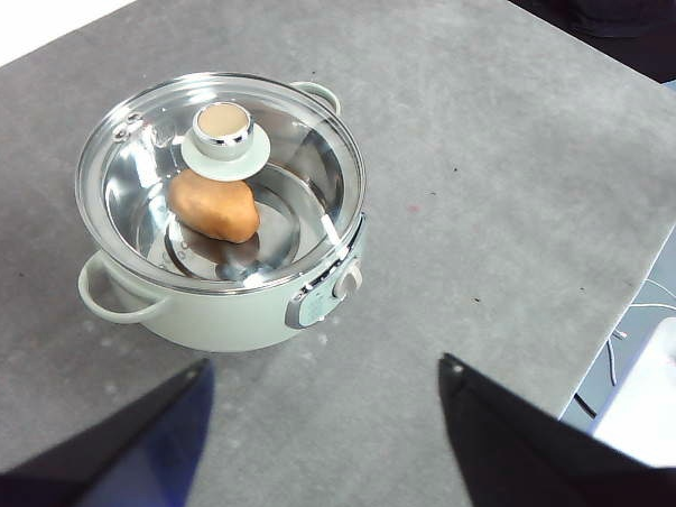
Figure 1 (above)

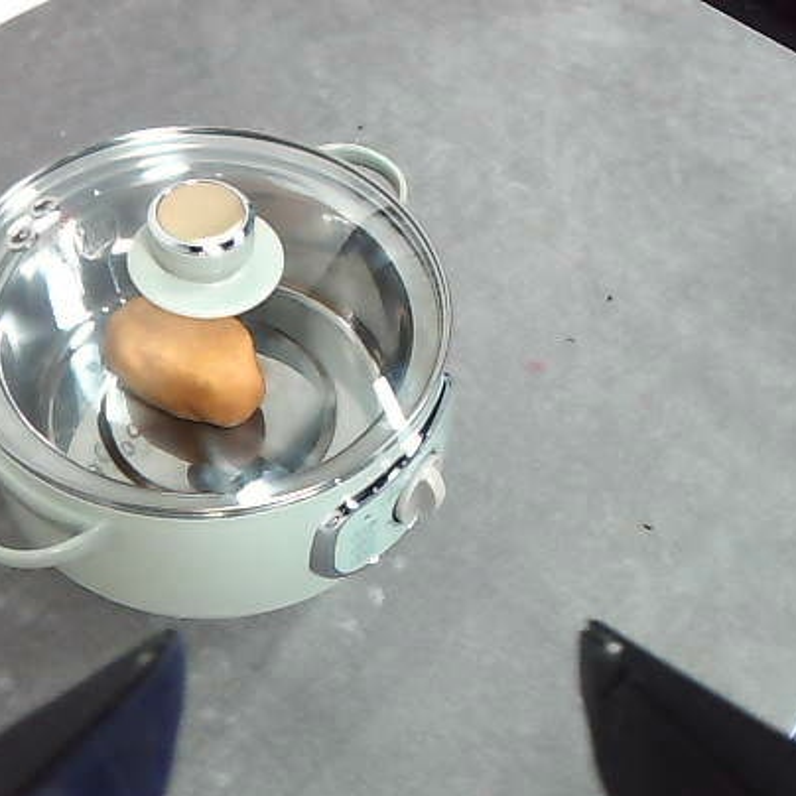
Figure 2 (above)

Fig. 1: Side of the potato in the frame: left.
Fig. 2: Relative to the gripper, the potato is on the left.
